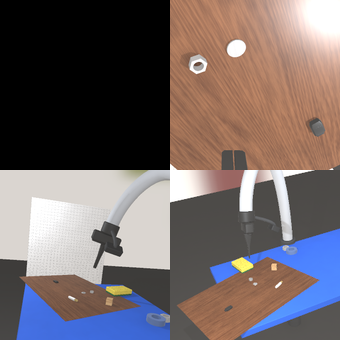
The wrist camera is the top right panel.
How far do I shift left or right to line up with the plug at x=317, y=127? 12.9 cm to the right
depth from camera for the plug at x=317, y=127 35.3 cm
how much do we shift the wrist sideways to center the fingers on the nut 3.0 cm to the left
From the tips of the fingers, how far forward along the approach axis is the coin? 12.1 cm
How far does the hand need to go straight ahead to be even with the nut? 11.2 cm
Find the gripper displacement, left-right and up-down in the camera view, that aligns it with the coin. 0.8 cm to the right and 1.7 cm up
